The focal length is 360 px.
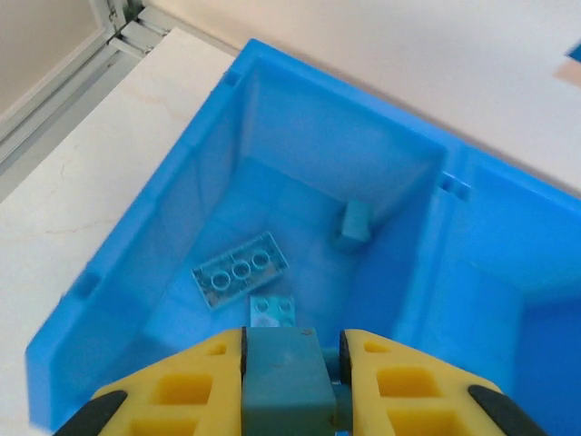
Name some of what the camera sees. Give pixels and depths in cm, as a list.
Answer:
- light blue brick (286, 381): 7.5 cm
- blue tray (136, 263): 18.3 cm

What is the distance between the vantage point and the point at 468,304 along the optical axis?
0.300 meters

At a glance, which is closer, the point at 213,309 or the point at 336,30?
the point at 213,309

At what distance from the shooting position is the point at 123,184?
28.6 centimetres

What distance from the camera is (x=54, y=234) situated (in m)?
0.262

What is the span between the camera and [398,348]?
0.260ft

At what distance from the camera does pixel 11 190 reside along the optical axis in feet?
0.895

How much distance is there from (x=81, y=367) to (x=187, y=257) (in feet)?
0.355

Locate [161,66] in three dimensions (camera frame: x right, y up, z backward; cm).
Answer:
(-12.4, 14.4, -33.9)

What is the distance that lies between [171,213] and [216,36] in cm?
27.0

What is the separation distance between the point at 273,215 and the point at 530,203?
0.182 meters

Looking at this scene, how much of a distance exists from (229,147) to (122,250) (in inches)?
4.53

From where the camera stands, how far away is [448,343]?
11.20 inches

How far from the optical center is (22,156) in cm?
28.9

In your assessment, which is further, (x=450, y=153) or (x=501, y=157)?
(x=501, y=157)

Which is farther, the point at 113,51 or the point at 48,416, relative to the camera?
the point at 113,51

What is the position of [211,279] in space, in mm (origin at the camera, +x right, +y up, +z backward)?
(-55, -43, -246)

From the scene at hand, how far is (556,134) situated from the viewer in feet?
1.030
